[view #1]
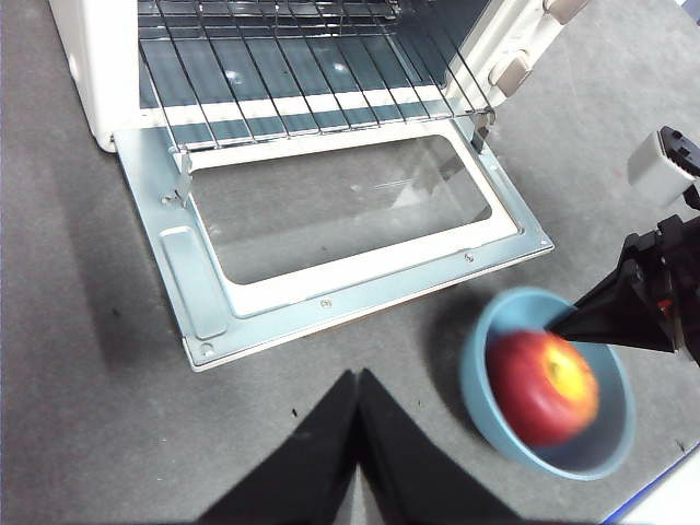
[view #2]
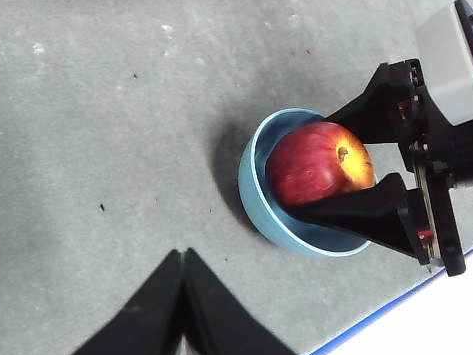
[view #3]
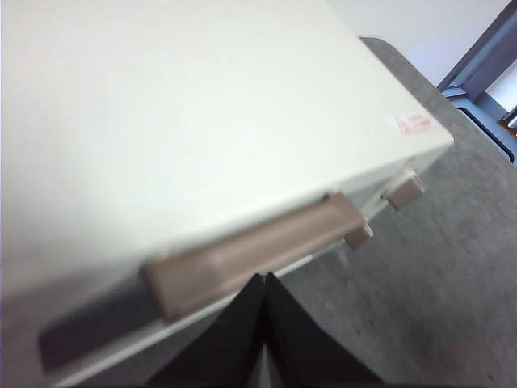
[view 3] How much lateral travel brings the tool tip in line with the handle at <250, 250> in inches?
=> 0.3 in left
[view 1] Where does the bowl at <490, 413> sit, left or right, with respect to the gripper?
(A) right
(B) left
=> (A)
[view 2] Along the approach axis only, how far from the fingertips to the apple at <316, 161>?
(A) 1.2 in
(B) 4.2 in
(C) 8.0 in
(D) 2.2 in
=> (C)
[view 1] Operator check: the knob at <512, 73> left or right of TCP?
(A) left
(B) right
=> (B)
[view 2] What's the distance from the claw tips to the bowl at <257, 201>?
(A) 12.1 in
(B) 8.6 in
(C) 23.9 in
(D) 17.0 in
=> (B)
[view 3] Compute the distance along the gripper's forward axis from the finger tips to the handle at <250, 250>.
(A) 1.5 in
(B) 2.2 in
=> (B)
